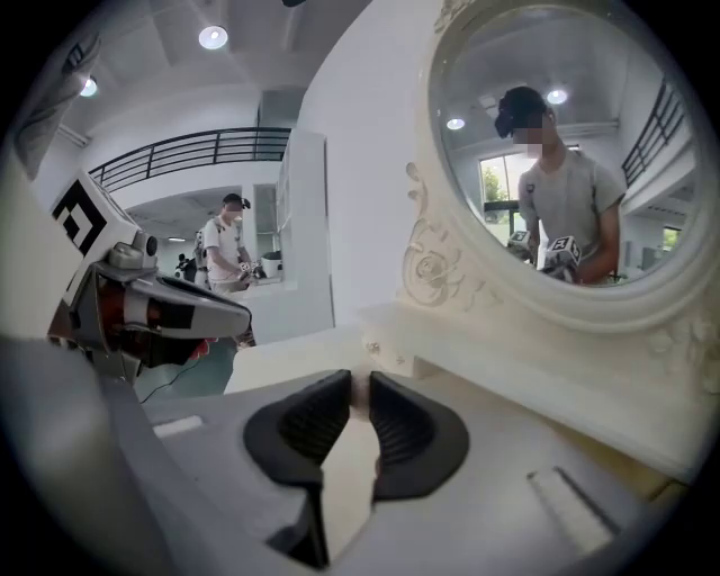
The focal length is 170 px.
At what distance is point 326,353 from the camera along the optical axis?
14.58 inches

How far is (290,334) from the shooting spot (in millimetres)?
1144

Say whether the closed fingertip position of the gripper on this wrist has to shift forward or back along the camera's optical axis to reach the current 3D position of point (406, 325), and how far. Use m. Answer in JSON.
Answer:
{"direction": "forward", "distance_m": 0.194}

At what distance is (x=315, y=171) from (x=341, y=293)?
862mm

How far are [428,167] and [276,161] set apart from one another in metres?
3.474

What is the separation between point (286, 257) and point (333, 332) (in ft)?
4.253

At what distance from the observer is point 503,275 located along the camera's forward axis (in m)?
0.205

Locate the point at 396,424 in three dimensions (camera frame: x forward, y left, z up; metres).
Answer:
(0.074, -0.018, -0.070)

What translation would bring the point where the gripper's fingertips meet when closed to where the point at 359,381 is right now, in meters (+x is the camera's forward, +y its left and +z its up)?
(-0.006, -0.006, -0.006)

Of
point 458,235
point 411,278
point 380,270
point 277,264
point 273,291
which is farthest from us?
point 277,264

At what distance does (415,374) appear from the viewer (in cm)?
26.2

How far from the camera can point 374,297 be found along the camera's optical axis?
69.4 cm

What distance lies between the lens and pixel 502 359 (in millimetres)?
174

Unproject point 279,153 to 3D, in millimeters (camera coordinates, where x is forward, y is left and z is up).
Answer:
(2566, 1568, 2622)

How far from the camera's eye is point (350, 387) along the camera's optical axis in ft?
0.329

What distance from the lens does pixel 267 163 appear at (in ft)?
7.832

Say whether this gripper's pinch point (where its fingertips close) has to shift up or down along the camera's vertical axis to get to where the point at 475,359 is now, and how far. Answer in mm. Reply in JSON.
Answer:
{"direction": "down", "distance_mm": 36}

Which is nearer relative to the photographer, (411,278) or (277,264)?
(411,278)

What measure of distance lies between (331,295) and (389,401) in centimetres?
118.5

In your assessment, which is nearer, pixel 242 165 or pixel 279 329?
pixel 279 329

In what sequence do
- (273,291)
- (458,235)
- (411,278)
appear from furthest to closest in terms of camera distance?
(273,291), (411,278), (458,235)

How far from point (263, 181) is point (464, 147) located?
332.5cm

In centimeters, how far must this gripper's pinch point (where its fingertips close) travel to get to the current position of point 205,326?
12.2

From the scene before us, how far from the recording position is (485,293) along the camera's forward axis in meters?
0.242

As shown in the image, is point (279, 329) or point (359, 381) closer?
point (359, 381)

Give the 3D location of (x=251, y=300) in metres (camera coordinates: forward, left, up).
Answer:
(0.973, 0.699, -0.072)

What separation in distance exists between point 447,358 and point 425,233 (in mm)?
241
